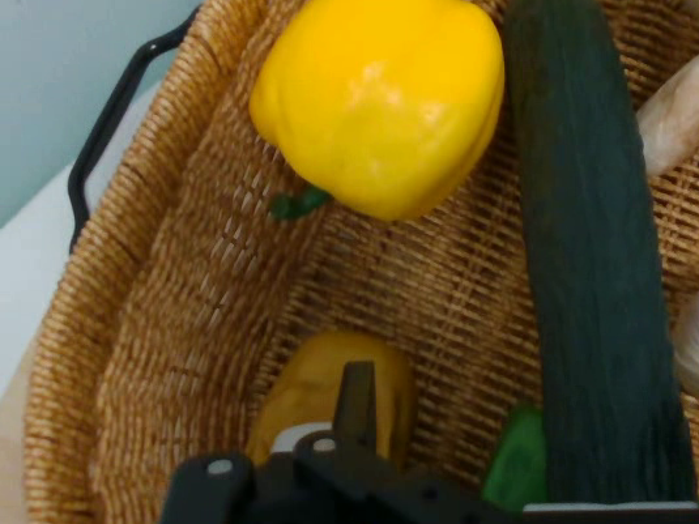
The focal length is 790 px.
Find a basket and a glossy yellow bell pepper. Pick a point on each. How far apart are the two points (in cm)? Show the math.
Basket: at (143, 305), depth ≈ 26.0 cm
Glossy yellow bell pepper: at (383, 92), depth ≈ 23.9 cm
Offset in the image plane ≈ 10.3 cm
Depth offset = 26.0 - 23.9 = 2.1 cm
Distance = √(offset in the image plane² + depth offset²) = √(10.3² + 2.1²) = 10.5 cm
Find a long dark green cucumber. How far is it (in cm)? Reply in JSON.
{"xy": [589, 277], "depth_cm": 21.5}
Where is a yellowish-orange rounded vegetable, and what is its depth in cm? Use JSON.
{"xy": [320, 409], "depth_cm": 23.1}
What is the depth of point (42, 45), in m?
0.341
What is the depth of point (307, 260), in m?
0.303
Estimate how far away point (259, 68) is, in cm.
27.8
